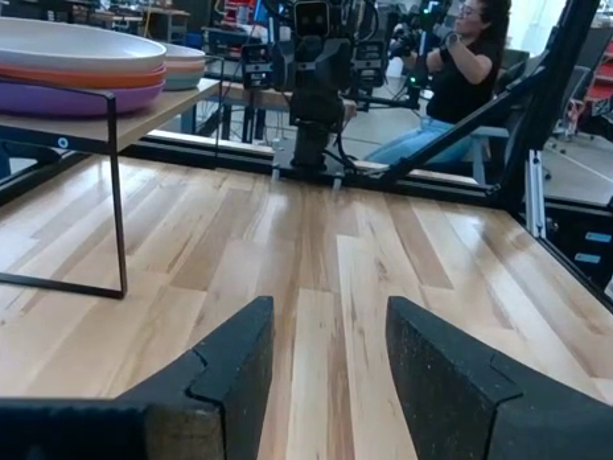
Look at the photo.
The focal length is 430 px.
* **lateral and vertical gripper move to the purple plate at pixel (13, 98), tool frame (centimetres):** left 22 and up 5
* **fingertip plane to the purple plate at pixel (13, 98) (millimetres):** 233
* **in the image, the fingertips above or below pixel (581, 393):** above
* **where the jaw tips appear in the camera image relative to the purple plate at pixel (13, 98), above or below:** below
